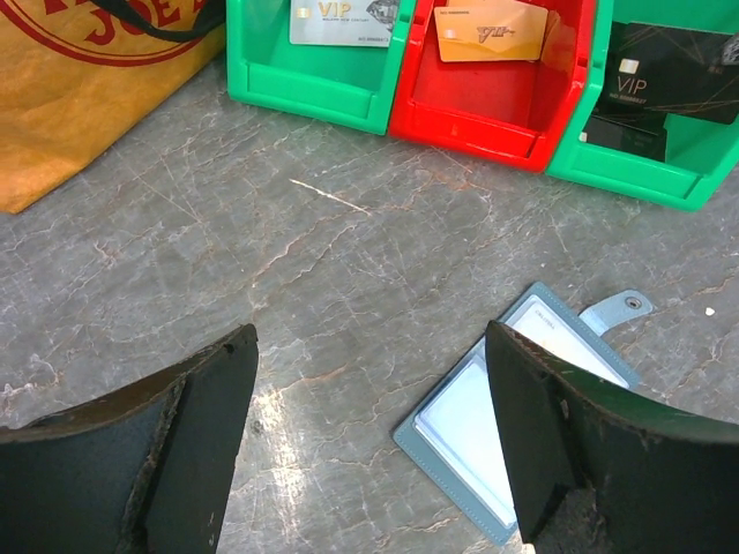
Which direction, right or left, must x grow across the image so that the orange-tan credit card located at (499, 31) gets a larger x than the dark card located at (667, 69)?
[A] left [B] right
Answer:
A
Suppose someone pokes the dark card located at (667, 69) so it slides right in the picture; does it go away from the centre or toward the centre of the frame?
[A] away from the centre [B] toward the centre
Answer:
A
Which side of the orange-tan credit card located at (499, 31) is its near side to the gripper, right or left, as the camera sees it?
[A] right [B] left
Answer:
B
